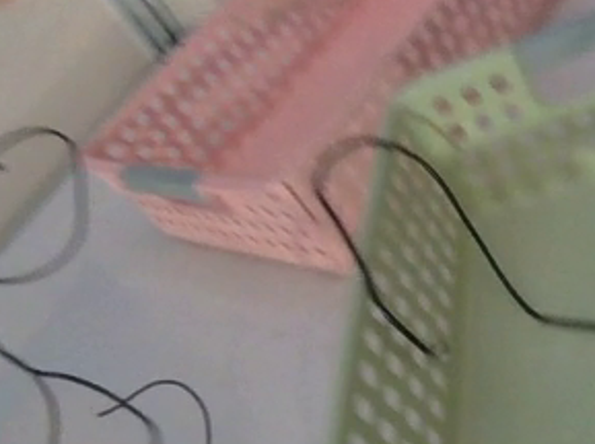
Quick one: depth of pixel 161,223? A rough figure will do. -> ~559 mm.
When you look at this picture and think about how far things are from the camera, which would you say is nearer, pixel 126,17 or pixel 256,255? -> Pixel 256,255.
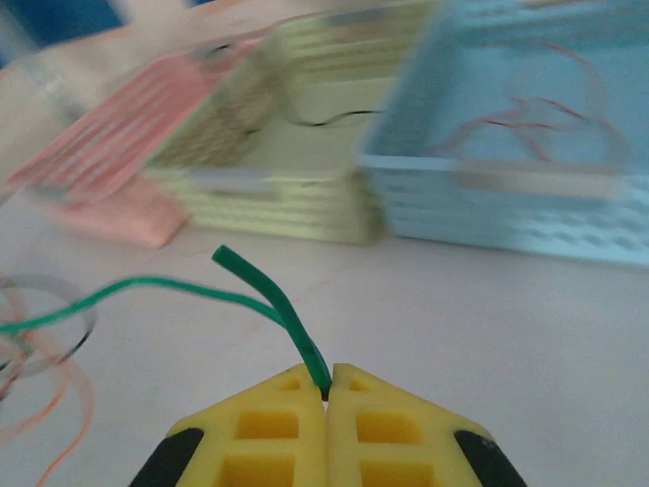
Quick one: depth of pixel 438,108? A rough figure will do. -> ~390 mm.
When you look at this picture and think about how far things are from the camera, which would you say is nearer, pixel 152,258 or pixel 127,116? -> Pixel 152,258.
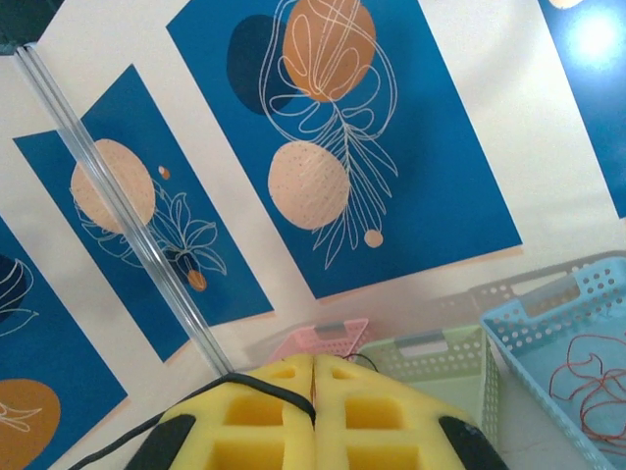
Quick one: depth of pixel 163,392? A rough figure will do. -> ~924 mm.
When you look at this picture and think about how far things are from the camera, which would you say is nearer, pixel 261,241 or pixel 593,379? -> Pixel 593,379.
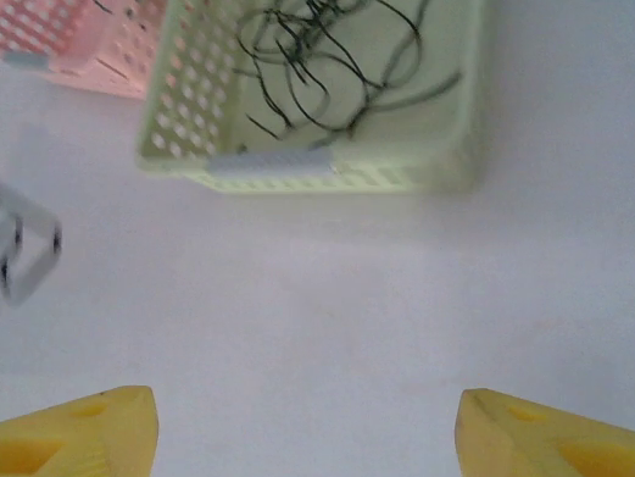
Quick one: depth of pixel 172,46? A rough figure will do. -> ~324 mm.
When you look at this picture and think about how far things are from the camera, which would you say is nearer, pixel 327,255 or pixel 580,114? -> Pixel 580,114.
